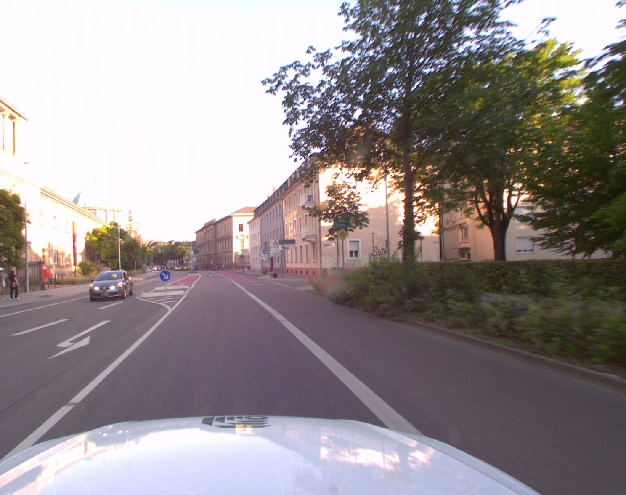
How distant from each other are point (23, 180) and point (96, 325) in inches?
1232

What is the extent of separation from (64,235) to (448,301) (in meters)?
49.2

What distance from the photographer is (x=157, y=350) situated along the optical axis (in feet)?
22.8

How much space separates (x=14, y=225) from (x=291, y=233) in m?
37.7

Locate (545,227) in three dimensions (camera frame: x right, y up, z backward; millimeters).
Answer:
(10847, 884, -22678)

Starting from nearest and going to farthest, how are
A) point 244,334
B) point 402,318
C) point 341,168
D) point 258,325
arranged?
point 244,334
point 258,325
point 402,318
point 341,168

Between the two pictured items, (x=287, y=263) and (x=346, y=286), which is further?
(x=287, y=263)

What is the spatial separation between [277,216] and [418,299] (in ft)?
182

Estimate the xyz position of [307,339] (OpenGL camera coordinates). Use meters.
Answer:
(-0.19, -1.84, -8.41)

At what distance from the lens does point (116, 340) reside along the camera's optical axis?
7685mm

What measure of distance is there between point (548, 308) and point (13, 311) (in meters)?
17.5

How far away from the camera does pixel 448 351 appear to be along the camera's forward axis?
7667mm

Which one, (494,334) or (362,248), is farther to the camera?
(362,248)

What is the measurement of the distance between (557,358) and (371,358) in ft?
8.67

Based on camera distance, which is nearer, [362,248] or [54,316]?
[54,316]

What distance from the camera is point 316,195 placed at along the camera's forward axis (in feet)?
141

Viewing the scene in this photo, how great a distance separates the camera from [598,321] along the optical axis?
24.4ft

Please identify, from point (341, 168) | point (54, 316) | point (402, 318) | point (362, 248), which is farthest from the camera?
point (362, 248)

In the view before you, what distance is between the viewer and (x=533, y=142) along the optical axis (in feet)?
37.9

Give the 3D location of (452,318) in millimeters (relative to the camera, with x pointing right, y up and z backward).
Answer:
(2939, -1563, -9848)

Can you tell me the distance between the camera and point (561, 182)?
19.7 m

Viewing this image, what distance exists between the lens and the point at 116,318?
11294 millimetres

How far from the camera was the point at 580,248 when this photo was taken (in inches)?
851
